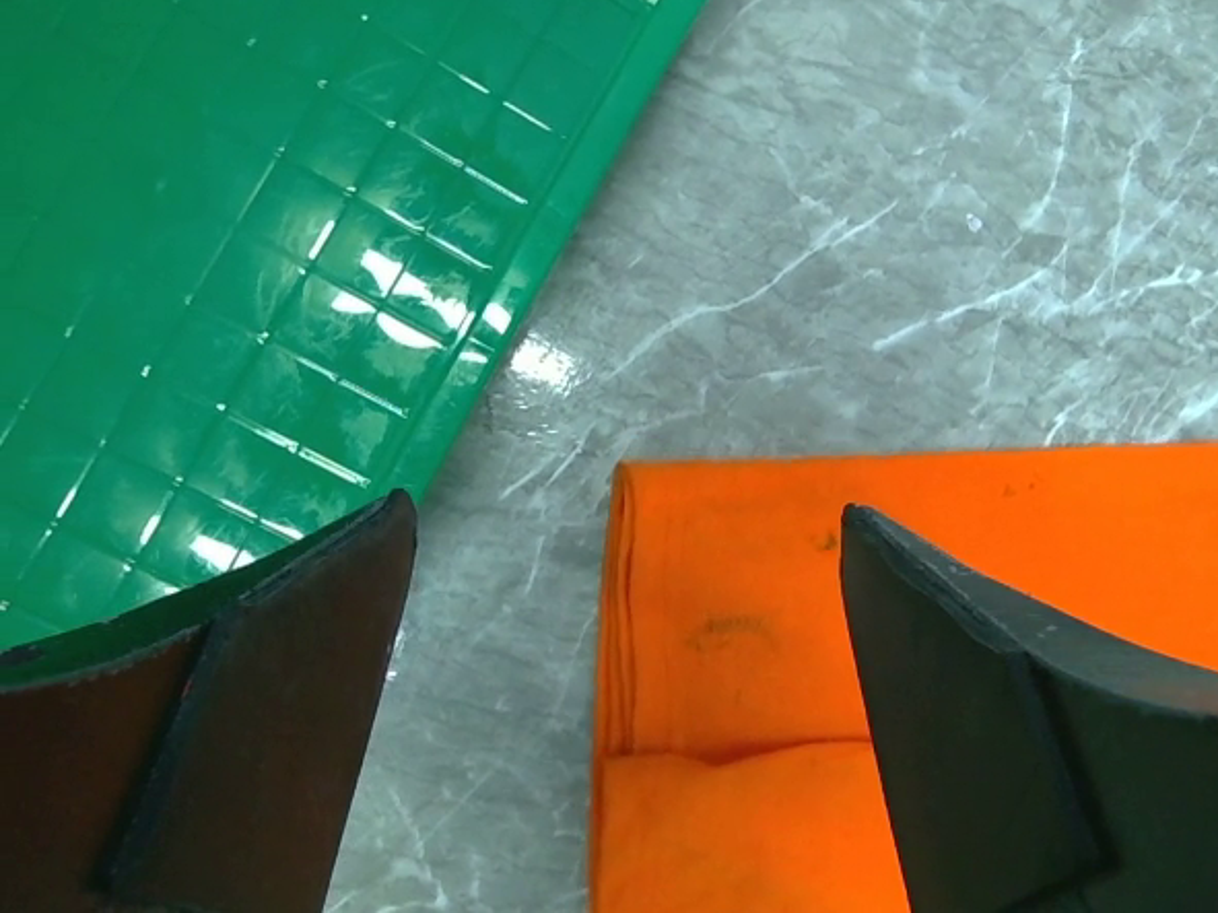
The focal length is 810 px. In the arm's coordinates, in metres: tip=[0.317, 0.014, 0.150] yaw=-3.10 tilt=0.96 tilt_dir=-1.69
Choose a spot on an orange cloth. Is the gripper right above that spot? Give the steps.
Orange cloth: at (734, 784)
Where the gripper would land: (555, 497)
Offset right in the picture ≈ 0.066 m
Offset up in the picture ≈ -0.104 m
Picture right, in the arm's axes = (cos(yaw), sin(yaw)) = (cos(-3.10), sin(-3.10)) = (-0.999, -0.042)
Picture up, in the arm's axes = (-sin(yaw), cos(yaw)) = (0.042, -0.999)
Move = offset right × picture right + offset up × picture up = 0.066 × (-0.999, -0.042) + (-0.104) × (0.042, -0.999) = (-0.070, 0.101) m
Target = tip + move = (0.317, 0.014) + (-0.070, 0.101) = (0.247, 0.115) m
Length of the move = √((-0.070)² + 0.101²) = 0.123 m
Lined up (within 0.02 m)? 0.123 ≥ 0.02, so no
